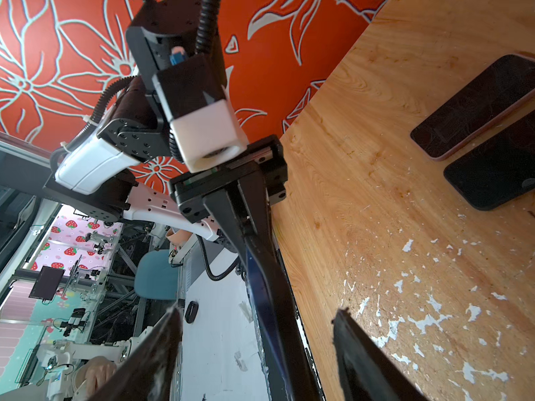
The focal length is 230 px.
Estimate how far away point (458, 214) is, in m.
0.303
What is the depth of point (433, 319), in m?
0.284
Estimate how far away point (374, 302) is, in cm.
34.3
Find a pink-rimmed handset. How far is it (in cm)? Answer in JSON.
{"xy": [484, 107], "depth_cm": 31.3}
